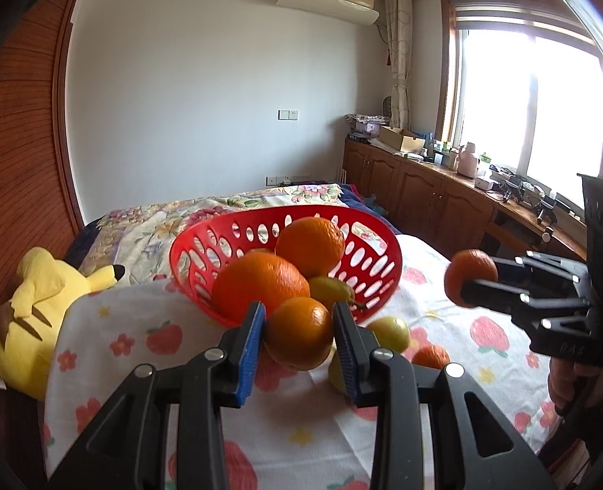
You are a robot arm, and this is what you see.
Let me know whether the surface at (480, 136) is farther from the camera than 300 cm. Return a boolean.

false

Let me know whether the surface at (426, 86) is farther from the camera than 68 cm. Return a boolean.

true

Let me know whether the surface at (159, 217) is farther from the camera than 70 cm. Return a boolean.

true

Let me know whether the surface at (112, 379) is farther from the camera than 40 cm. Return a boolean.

false

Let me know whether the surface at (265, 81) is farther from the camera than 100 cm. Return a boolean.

true

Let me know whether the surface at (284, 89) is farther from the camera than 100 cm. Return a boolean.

true

